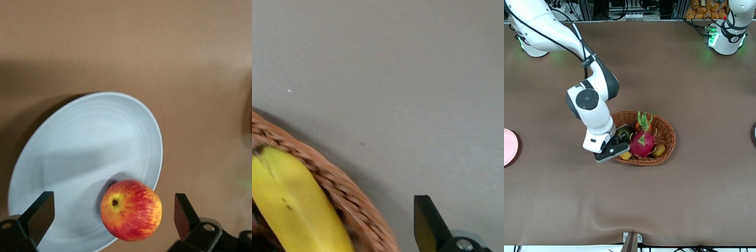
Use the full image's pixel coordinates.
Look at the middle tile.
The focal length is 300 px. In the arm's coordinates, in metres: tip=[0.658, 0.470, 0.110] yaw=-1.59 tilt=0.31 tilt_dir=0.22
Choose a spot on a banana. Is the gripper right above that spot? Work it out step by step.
Banana: at (300, 214)
Spot straight below the gripper: (333, 192)
Gap right in the picture ≈ -0.019 m
Gap up in the picture ≈ -0.011 m
Picture right, in the arm's axes = (cos(yaw), sin(yaw)) = (cos(-1.59), sin(-1.59)) = (-0.019, -1.000)
Picture up, in the arm's axes = (-sin(yaw), cos(yaw)) = (1.000, -0.019)
Move = gap right × picture right + gap up × picture up = -0.019 × (-0.019, -1.000) + (-0.011) × (1.000, -0.019) = (-0.011, 0.019) m
New position = tip + move = (0.658, 0.470) + (-0.011, 0.019) = (0.647, 0.489) m
Distance to move = √((-0.011)² + 0.019²) = 0.022 m
Lined up (within 0.02 m)? 0.022 ≥ 0.02, so no
